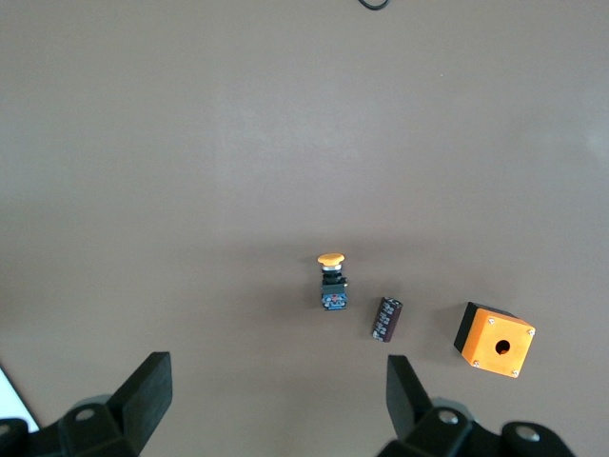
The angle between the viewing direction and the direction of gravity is 7 deg.
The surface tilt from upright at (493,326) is 88 deg.
